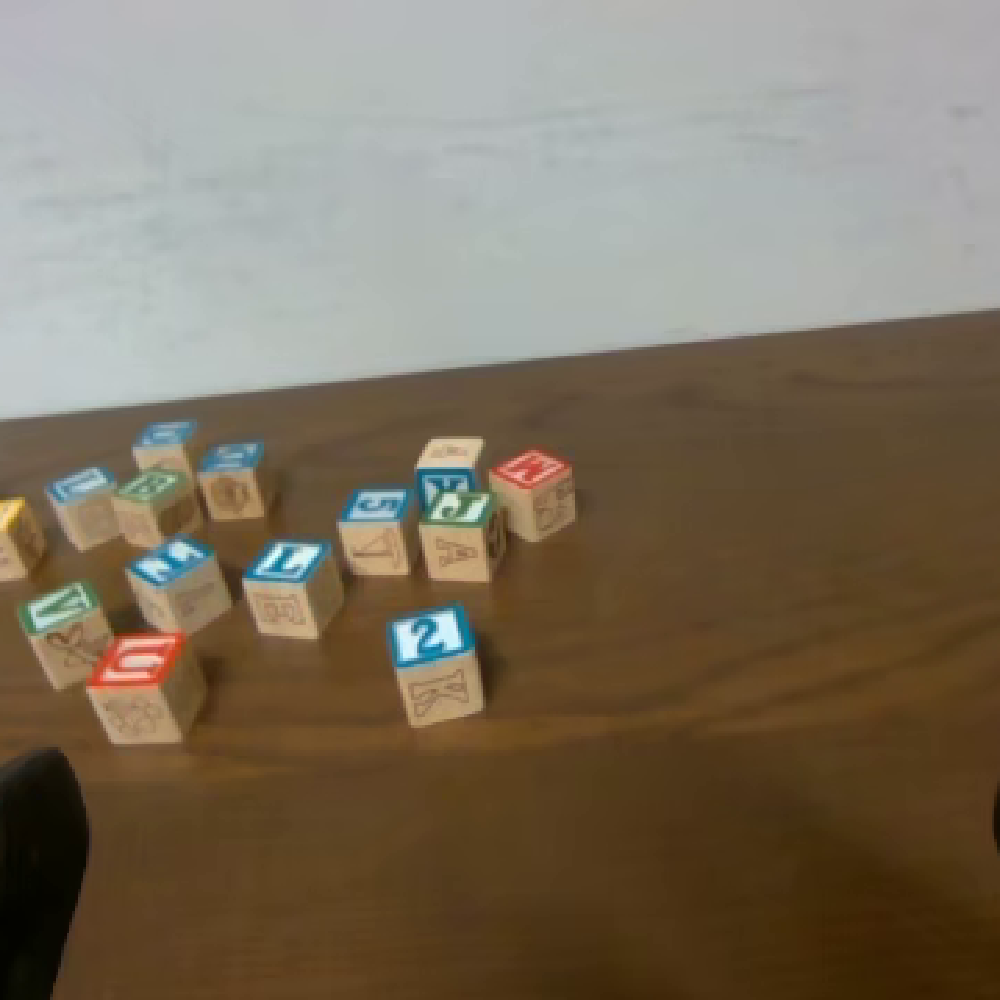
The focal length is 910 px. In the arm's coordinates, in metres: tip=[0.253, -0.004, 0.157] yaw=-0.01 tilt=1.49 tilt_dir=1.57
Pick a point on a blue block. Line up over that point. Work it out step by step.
Blue block: pixel (437, 648)
Where the gripper would land: below the image
Gap right in the image ≈ -0.047 m
Gap up in the image ≈ 0.193 m
Image right, in the arm's axes = (cos(yaw), sin(yaw)) = (cos(-0.01), sin(-0.01)) = (1.000, -0.010)
Image up, in the arm's axes = (-sin(yaw), cos(yaw)) = (0.010, 1.000)
Move = gap right * image right + gap up * image up = -0.047 * (1.000, -0.010) + 0.193 * (0.010, 1.000) = (-0.045, 0.193) m
New position = tip + move = (0.253, -0.004) + (-0.045, 0.193) = (0.208, 0.189) m
Length of the move = sqrt((-0.045)^2 + 0.193^2) = 0.198 m
Lined up to begin with (within 0.02 m)? 0.198 >= 0.02, so no
